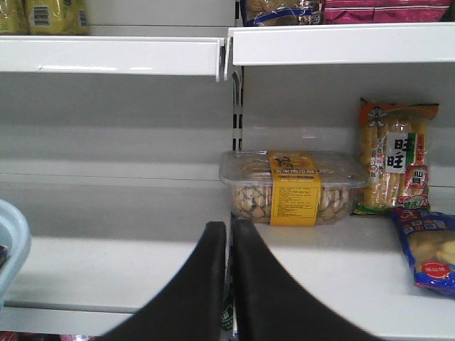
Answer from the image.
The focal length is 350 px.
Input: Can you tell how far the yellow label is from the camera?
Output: 53.2 centimeters.
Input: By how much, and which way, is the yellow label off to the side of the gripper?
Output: Right by 9.9 centimeters.
